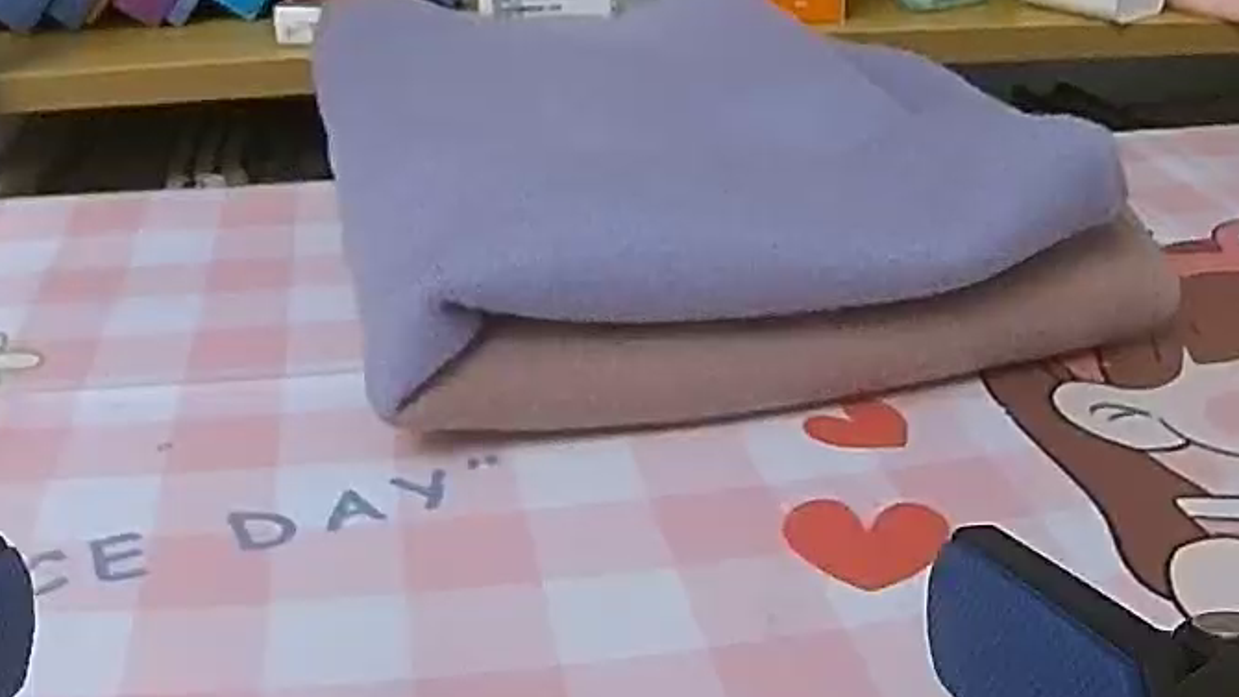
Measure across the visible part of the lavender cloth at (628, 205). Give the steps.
Actual size ≈ 19.0 cm
Edges: (341, 218), (1127, 184)
Size in the image = √((1127 - 341)² + (218 - 184)²) = 787 px
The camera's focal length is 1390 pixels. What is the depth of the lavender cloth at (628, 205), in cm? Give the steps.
Distance from the camera = focal length × actual size / size in the image = 1390 × 19.0 / 787 = 33.6 cm
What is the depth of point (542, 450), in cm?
31.1
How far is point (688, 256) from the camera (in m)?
0.299
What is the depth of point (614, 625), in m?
0.247
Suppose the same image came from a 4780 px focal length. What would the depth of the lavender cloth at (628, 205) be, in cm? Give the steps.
Distance from the camera = focal length × actual size / size in the image = 4780 × 19.0 / 787 = 115.4 cm
